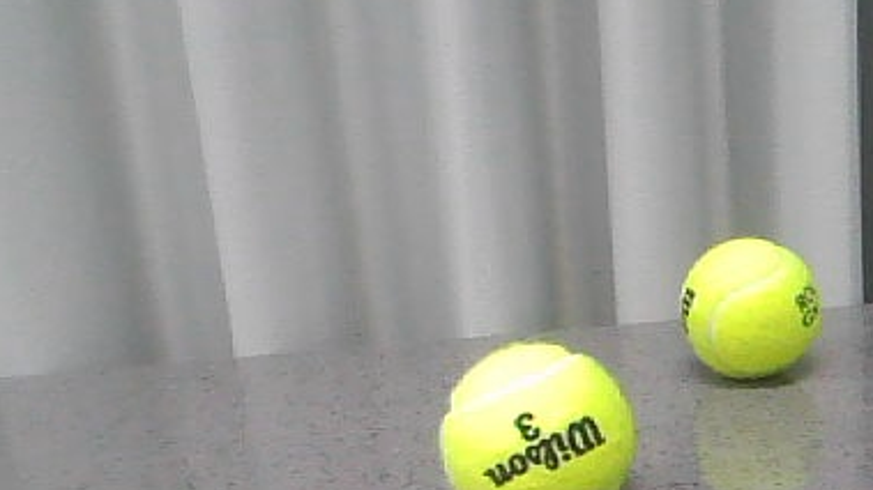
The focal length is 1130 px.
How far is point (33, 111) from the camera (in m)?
0.643
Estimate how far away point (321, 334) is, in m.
0.692
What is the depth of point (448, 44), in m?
0.628
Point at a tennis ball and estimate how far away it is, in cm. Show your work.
Location: (540, 422)
Edge pixels: (441, 437), (634, 437)
Size in the image = 634 - 441 = 193 px
Real size: about 6.7 cm
Depth = focal length * real size / size in the image = 1130 * 6.7 / 193 = 39.2 cm
